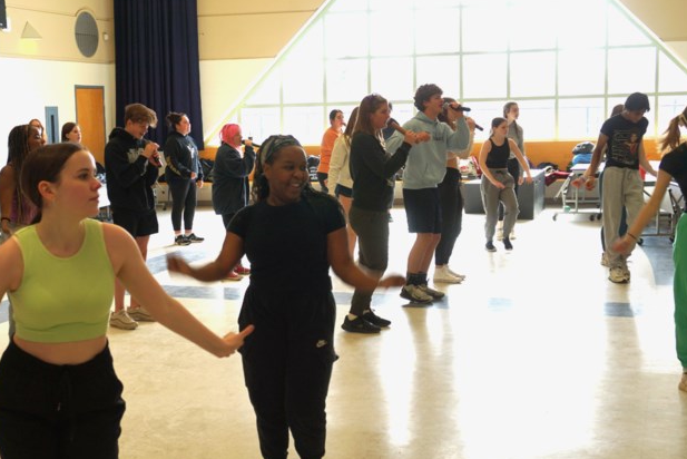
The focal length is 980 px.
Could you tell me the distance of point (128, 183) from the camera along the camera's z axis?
248 inches

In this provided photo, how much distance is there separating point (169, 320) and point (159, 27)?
13728mm

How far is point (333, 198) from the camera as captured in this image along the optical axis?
3.35 metres

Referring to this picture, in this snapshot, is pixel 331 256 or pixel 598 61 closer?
pixel 331 256

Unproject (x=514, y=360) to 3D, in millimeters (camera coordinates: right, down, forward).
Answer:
(961, 737, 5559)

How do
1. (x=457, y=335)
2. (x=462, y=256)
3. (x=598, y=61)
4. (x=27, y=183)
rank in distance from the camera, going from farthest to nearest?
1. (x=598, y=61)
2. (x=462, y=256)
3. (x=457, y=335)
4. (x=27, y=183)

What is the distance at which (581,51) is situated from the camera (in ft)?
50.6

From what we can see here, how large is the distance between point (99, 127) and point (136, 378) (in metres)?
10.8

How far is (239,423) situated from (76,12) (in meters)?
11.6

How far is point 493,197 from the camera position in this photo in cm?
999

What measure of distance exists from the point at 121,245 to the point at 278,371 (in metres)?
1.11

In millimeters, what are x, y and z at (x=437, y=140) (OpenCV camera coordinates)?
(671, -638, 7152)

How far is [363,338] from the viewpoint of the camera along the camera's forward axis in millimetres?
6104

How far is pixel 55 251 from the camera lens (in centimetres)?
230

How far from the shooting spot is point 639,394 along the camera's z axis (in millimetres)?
4846

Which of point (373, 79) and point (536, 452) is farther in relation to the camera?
point (373, 79)

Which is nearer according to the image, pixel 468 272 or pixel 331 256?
pixel 331 256

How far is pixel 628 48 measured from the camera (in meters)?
15.3

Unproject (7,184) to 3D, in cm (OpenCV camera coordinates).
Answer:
(-174, -23, 496)

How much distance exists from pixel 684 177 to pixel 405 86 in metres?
11.4

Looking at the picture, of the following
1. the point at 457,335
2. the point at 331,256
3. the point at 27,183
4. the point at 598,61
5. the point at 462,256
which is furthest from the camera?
the point at 598,61

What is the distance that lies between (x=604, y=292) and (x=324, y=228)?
15.7ft

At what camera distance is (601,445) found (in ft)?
13.5
